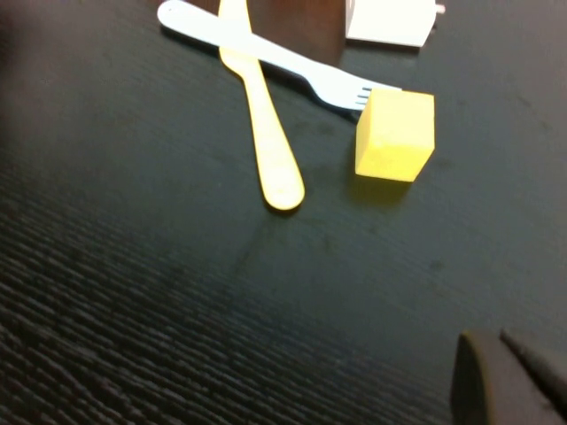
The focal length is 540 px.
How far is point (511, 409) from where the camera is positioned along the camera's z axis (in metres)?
0.084

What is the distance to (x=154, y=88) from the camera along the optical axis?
0.328m

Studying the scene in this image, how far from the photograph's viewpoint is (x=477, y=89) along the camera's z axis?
0.359 meters

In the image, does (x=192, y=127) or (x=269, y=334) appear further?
(x=192, y=127)

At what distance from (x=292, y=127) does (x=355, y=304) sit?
0.379 feet

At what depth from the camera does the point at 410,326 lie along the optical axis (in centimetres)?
28.3

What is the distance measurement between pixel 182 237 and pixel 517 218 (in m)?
0.195

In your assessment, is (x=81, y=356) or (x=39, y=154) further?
(x=39, y=154)

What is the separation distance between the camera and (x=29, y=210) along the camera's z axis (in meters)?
0.285

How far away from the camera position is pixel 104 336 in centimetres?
26.3

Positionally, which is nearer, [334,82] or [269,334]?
[269,334]

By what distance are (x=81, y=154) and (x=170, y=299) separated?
0.100 metres

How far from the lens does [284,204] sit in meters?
0.302

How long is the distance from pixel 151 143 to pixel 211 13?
0.109 m

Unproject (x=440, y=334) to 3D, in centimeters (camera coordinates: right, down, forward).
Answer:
(8.3, 5.8, 28.3)

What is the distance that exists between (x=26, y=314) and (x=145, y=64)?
16.5 cm

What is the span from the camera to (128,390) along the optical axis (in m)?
0.253

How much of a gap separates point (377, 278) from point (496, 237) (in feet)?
0.254

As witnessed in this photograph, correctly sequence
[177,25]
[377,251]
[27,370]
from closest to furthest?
[27,370] < [377,251] < [177,25]

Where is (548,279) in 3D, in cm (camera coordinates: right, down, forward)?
(15.0, 3.1, 30.4)

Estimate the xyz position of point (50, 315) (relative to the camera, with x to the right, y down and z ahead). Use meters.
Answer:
(-0.113, 0.045, 0.264)

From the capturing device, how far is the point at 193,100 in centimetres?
32.8

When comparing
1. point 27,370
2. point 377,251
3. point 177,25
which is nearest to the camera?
point 27,370
